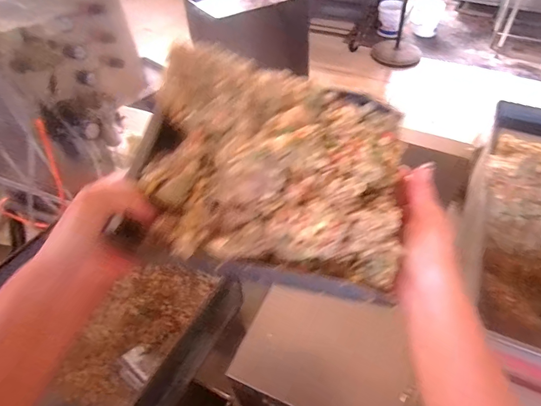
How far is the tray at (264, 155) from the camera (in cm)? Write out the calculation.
Edge pixels: (134, 160), (402, 250)
Real size ~ 26.1 cm
Size in pixels = sqrt((402 - 134)**2 + (250 - 160)**2) = 283 px
Focal length ~ 360 px
Distance = focal length * real size / size in pixels = 360 * 26.1 / 283 = 33.2 cm
